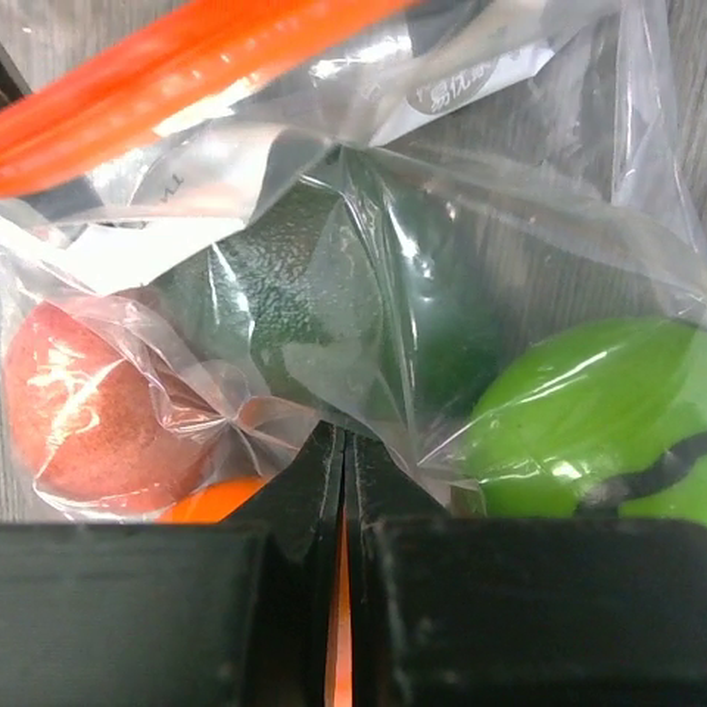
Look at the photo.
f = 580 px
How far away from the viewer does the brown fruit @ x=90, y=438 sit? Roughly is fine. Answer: ~0.14 m
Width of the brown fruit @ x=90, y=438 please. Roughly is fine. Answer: ~0.04 m
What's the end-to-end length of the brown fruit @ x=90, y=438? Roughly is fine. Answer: ~0.06 m
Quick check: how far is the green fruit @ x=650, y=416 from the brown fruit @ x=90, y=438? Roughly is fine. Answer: ~0.13 m
